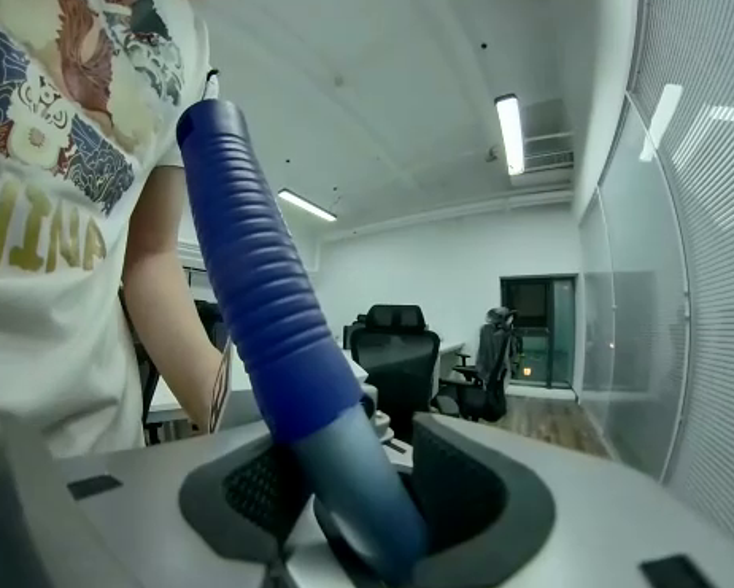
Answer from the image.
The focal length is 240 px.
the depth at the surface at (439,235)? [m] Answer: About 4.128m
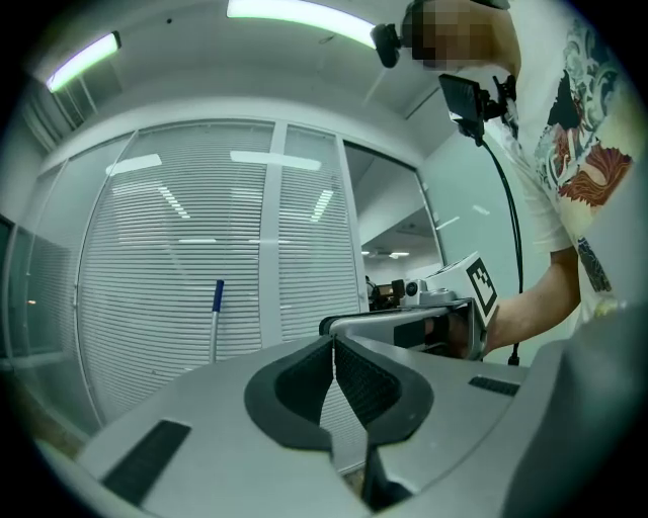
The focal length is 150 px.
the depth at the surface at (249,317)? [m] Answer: About 0.578m
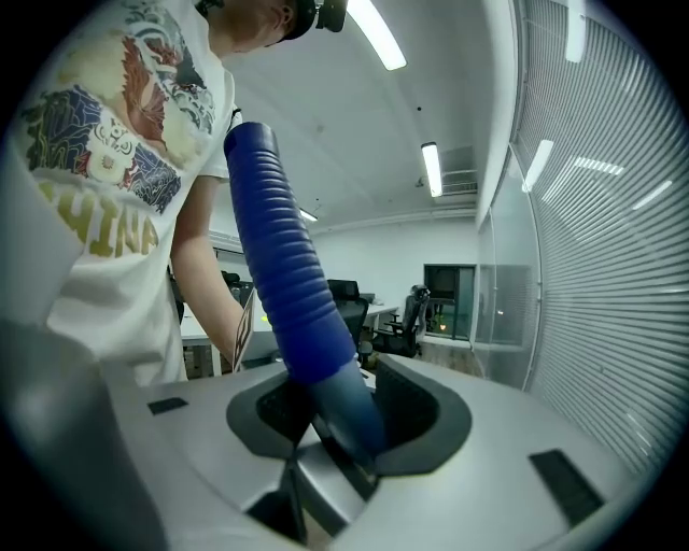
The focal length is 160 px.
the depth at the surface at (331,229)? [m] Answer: About 4.996m
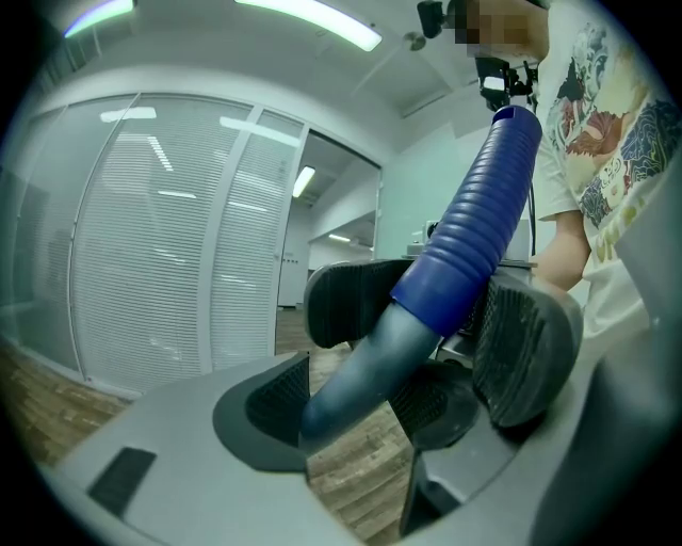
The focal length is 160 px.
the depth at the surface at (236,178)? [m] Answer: About 0.920m
